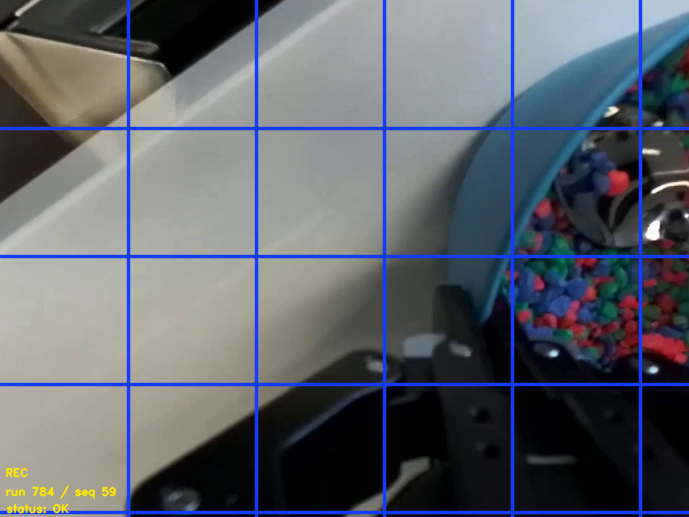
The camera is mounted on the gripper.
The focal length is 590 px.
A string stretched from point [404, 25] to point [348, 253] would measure 3 in.
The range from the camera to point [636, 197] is 7 in.
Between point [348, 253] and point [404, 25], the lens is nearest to point [404, 25].
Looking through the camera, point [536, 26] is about 8 in away.
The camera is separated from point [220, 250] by 8 in.
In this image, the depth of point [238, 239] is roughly 8 in.
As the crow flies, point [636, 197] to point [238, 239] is 5 in.
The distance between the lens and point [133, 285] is 7 in.
